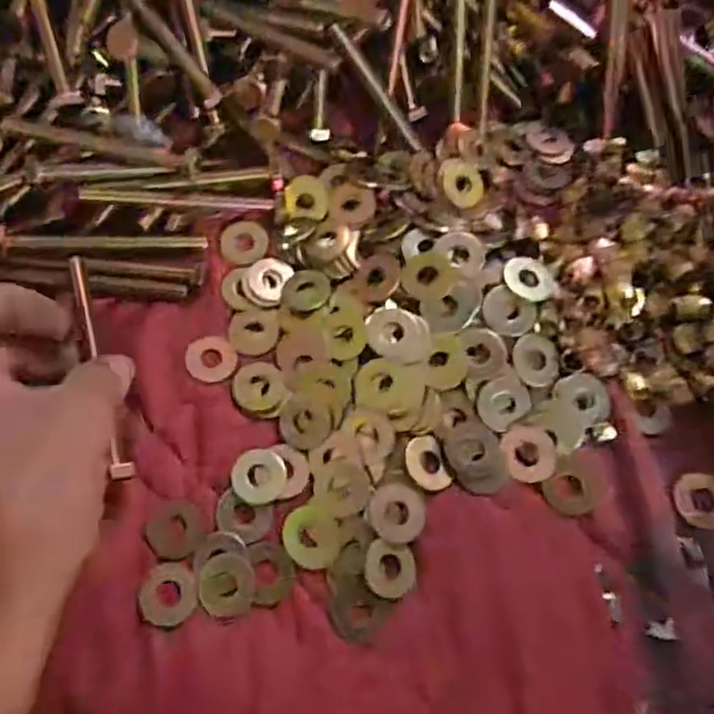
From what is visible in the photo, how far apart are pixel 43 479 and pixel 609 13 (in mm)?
353

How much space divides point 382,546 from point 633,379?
0.14 metres

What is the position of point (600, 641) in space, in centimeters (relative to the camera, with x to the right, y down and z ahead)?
(9.6, 11.5, 27.9)

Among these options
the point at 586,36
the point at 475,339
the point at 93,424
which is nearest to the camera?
the point at 93,424

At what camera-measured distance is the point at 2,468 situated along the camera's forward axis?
18.9cm

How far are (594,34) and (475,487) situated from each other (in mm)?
249

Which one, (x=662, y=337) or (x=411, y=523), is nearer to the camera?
(x=411, y=523)

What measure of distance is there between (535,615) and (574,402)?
9.6 cm

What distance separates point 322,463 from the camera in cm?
28.8

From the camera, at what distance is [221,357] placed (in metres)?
0.30

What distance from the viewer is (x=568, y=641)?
0.28 m

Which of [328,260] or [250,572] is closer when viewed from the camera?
[250,572]

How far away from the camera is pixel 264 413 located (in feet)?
0.96

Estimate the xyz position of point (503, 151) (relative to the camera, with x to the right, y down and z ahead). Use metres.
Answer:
(0.078, -0.114, 0.357)

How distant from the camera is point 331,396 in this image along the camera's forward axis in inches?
11.57

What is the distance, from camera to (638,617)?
284 millimetres

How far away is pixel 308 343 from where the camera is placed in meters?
0.30

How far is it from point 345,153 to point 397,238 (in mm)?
69

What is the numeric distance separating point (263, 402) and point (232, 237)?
9.3 cm

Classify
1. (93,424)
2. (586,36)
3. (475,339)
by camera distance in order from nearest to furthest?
(93,424) → (475,339) → (586,36)

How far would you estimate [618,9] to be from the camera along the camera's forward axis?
340 millimetres

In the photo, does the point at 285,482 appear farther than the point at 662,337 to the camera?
No

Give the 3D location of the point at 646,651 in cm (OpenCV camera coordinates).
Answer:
(11.4, 11.8, 27.9)
